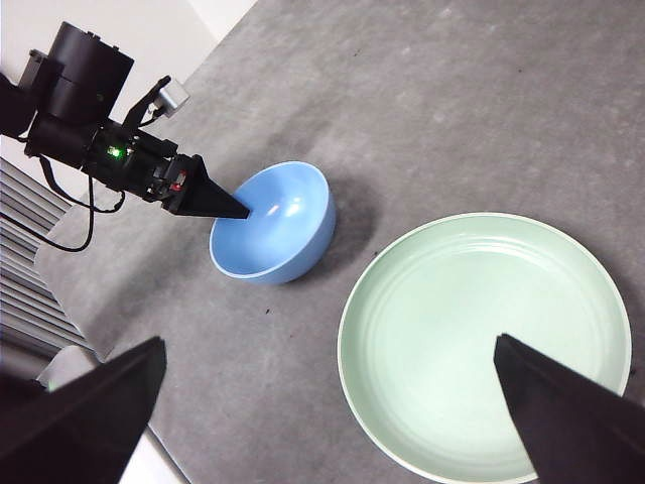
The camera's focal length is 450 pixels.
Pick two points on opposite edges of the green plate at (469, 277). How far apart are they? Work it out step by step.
Physical size ≈ 19.7 cm
Edge pixels: (376, 444), (581, 246)
Size in the image = √((581 − 376)² + (444 − 246)²) = 285 px
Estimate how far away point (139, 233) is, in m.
0.622
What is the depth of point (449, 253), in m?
0.380
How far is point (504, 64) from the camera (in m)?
0.480
